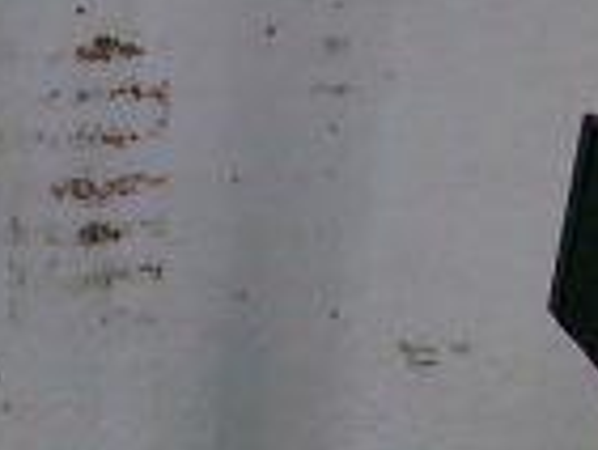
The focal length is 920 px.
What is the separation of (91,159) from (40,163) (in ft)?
0.04

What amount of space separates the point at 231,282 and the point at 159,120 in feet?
0.14

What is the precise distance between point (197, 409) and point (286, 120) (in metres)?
0.07

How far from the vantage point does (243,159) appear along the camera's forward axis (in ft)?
0.74

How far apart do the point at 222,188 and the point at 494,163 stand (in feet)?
0.21

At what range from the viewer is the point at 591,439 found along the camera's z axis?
0.23 metres

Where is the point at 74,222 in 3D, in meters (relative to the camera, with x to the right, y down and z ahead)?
(-0.056, 0.000, 0.225)

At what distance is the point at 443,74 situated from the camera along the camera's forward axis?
0.736ft

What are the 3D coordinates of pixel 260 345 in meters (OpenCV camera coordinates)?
(-0.010, 0.029, 0.228)

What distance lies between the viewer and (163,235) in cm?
22.6

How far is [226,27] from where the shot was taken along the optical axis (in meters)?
0.22

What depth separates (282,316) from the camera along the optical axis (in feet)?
0.75

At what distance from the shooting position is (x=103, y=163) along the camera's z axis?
224 millimetres

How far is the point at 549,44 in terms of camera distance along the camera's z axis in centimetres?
22.4

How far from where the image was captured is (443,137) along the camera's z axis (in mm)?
225

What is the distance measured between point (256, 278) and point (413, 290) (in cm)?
3.7

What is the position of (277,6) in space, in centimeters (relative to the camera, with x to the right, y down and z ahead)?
(-0.6, -5.3, 22.2)

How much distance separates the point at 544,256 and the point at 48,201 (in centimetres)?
11.8
